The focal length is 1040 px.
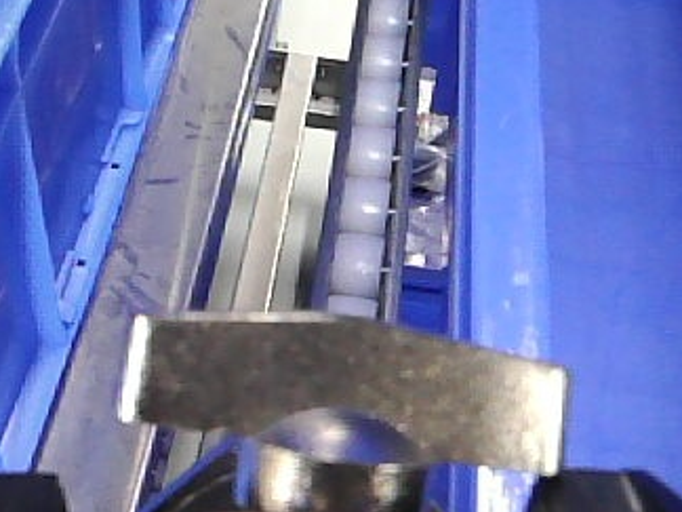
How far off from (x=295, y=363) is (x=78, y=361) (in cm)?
27.3

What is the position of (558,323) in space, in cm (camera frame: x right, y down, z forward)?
(8.7, 2.7, 42.0)

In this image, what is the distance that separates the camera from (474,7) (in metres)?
0.28

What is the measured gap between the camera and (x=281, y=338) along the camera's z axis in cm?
10.5

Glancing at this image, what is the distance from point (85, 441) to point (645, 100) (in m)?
0.31

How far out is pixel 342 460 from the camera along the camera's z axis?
10.3cm

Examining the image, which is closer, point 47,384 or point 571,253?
point 47,384

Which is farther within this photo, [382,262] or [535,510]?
[382,262]

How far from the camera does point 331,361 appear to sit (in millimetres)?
106

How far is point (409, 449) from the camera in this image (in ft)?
0.34

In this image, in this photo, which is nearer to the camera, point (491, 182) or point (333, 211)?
point (491, 182)

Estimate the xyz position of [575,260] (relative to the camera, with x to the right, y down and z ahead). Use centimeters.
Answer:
(9.9, 0.2, 44.4)

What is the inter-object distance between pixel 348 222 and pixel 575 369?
12.9 centimetres

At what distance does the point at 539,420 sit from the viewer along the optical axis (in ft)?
0.35

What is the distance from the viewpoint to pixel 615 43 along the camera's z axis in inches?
20.80

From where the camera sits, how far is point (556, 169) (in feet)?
1.56

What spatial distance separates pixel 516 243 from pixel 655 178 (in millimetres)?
276

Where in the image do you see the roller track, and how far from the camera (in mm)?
(369, 108), 533 mm
